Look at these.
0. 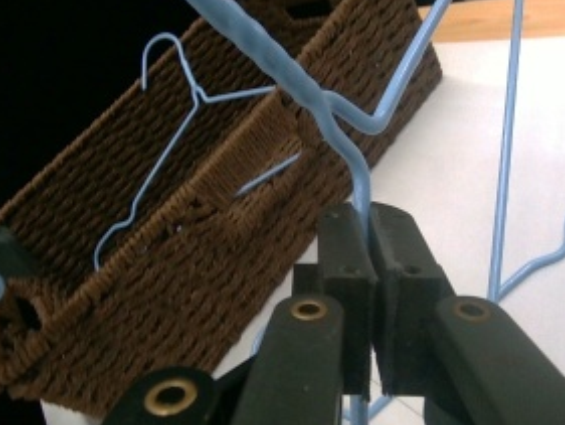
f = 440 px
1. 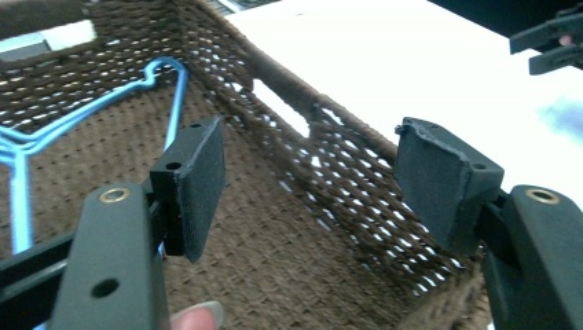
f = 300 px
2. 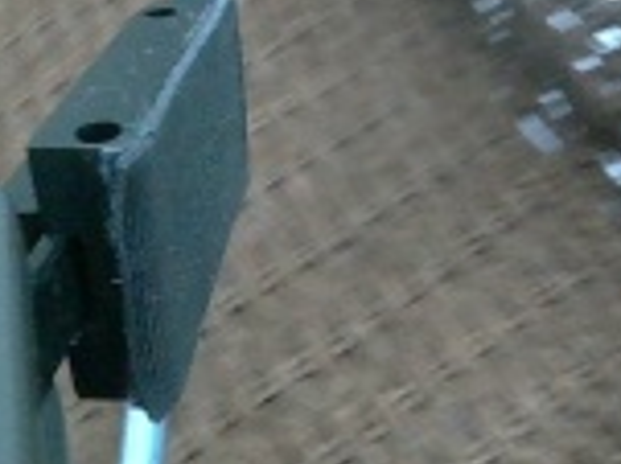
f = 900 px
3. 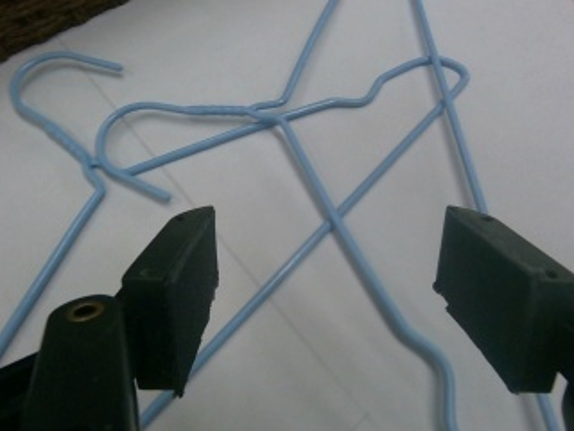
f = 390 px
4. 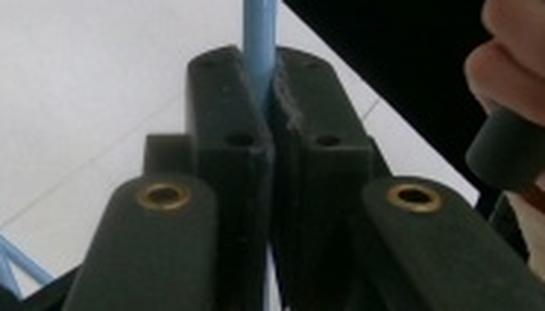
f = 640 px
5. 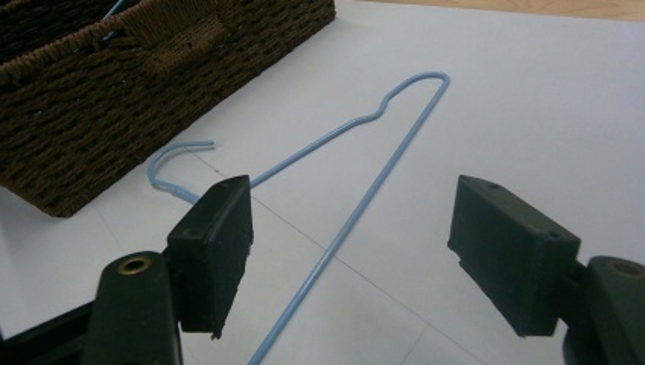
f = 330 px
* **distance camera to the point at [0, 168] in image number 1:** 272 mm
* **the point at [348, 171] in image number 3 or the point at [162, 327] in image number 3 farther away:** The point at [348, 171] in image number 3
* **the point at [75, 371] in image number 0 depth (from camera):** 263 mm
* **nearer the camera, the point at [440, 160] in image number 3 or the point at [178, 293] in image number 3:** The point at [178, 293] in image number 3
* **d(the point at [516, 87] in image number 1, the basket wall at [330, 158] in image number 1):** 399 mm
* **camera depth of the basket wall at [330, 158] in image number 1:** 230 mm
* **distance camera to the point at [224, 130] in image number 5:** 316 mm
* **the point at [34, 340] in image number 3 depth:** 172 mm
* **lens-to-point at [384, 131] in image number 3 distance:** 222 mm
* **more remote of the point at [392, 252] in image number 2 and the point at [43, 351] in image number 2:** The point at [392, 252] in image number 2
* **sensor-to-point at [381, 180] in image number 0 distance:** 344 mm
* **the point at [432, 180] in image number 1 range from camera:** 93 mm
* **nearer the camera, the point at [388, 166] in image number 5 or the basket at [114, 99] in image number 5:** The point at [388, 166] in image number 5
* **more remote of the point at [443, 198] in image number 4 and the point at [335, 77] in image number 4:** The point at [335, 77] in image number 4
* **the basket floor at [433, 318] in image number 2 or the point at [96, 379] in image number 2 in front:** The point at [96, 379] in image number 2
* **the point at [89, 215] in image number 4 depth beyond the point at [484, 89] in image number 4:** 82 mm
